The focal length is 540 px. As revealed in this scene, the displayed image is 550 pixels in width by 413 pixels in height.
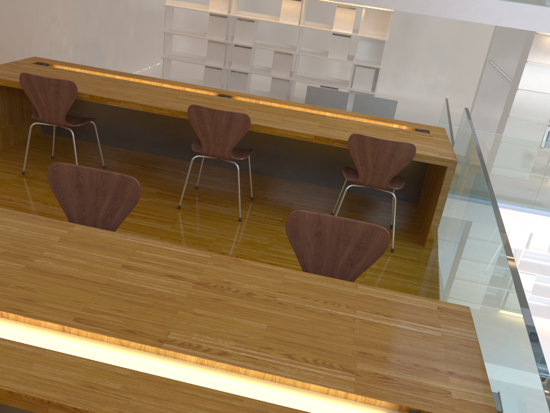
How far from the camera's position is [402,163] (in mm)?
3114

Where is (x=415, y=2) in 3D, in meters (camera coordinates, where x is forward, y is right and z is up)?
(5.30, 1.37, 1.99)

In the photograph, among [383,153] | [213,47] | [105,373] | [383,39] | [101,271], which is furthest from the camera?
[213,47]

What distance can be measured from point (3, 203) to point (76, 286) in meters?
2.00

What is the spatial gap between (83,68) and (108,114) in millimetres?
389

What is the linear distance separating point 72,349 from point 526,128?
6611mm

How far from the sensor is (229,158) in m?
3.34

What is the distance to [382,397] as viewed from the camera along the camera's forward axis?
1.30m

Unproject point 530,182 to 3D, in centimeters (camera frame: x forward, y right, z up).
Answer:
(589, 278, 26)

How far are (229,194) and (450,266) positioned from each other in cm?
165

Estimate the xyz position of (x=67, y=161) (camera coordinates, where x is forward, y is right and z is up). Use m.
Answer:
(3.96, -1.53, 0.33)

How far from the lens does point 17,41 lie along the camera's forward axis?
20.4 ft

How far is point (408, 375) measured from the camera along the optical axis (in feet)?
4.55

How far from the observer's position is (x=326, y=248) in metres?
2.05

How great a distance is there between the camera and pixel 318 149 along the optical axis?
4069 mm

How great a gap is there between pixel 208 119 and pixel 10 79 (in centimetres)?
139

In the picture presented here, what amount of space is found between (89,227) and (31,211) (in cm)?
155

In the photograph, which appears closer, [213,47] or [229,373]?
[229,373]

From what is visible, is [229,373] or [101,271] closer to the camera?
[229,373]

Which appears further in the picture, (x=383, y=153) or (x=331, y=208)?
(x=331, y=208)

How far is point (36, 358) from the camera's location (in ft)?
4.15

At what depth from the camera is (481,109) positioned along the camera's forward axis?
29.0 ft

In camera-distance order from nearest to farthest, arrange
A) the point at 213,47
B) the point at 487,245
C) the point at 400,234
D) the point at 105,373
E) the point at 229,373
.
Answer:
the point at 105,373
the point at 229,373
the point at 487,245
the point at 400,234
the point at 213,47
